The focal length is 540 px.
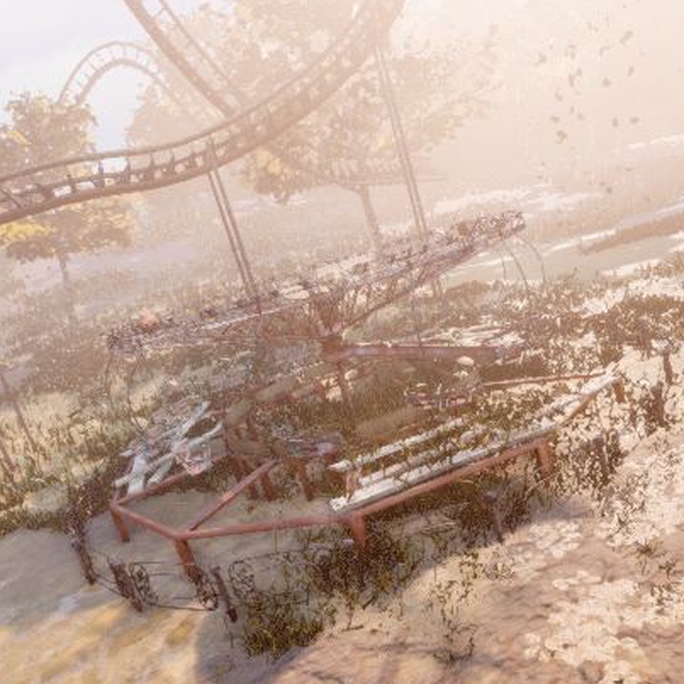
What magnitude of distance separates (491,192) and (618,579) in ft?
190

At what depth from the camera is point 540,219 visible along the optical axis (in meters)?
43.2

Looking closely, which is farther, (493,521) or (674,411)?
(674,411)

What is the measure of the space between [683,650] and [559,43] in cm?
6229

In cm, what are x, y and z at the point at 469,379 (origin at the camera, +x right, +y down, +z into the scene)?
(272, 83, 1149)

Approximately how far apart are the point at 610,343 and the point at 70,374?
28.7 meters

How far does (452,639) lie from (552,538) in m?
2.04

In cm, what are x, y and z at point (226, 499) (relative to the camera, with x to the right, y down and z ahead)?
(-208, 288, 970)

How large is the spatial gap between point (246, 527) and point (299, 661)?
2.62m

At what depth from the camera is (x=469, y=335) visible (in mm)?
16695

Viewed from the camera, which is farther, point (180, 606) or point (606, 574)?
point (180, 606)

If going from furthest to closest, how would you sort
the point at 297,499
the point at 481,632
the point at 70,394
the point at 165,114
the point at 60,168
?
the point at 165,114
the point at 60,168
the point at 70,394
the point at 297,499
the point at 481,632

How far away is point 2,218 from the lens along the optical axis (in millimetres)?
19142

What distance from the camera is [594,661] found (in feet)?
16.1

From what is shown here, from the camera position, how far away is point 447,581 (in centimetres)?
675

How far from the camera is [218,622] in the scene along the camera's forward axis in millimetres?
7686

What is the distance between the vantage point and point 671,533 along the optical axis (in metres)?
6.38

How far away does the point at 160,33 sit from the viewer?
996 inches

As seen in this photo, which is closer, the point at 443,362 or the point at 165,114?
the point at 443,362

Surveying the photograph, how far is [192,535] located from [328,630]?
10.5ft

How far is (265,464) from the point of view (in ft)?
35.8

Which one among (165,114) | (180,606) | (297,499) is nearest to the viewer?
(180,606)

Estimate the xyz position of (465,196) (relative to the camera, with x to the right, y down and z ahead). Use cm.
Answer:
(1393, -1614, 6176)
